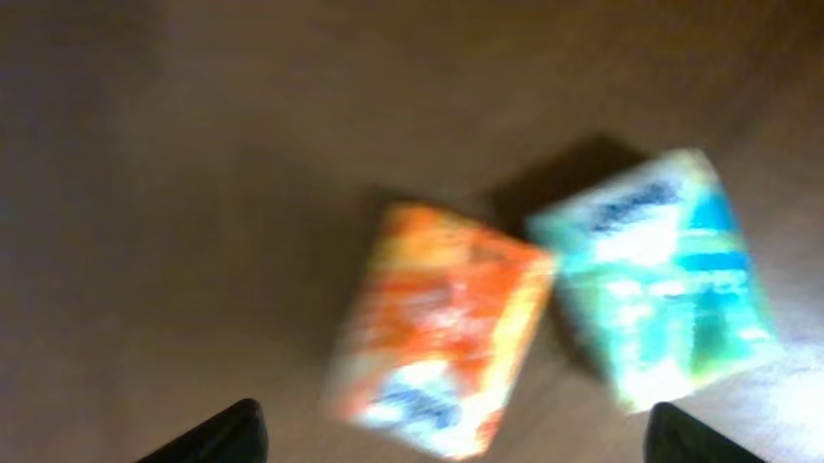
How far am I from the green-and-white Kleenex tissue pack near (x=663, y=300), measured at the fingertips? No need to be exact.
Answer:
The green-and-white Kleenex tissue pack near (x=663, y=300) sits 0.09 meters from the gripper's fingertips.
How far is the packet near (x=437, y=337) from the end effector fingertips? No need to be exact.
Answer:
Measured at the fingertips, my distance to the packet near (x=437, y=337) is 0.07 meters.
